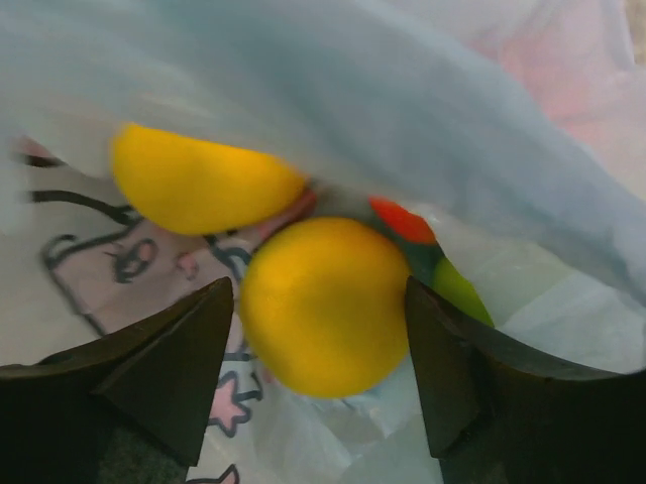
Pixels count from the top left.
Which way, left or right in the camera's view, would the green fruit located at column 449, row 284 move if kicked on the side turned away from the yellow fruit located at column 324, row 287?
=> left
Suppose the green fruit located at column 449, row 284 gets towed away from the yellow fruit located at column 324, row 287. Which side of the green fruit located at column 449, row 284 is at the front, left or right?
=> right
